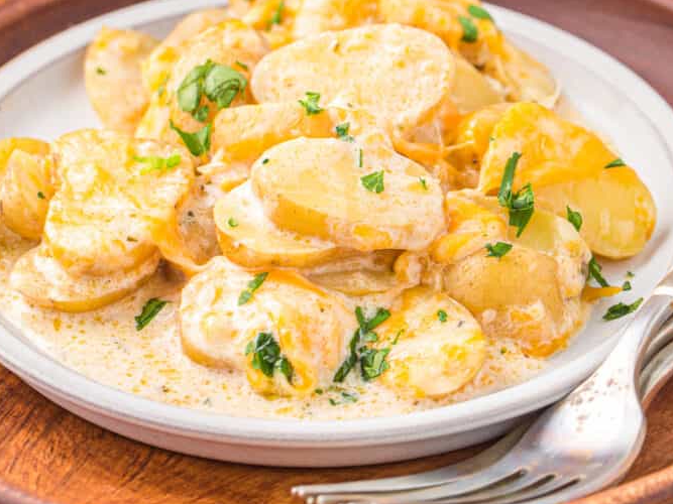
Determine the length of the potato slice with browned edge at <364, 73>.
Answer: 0.051m.
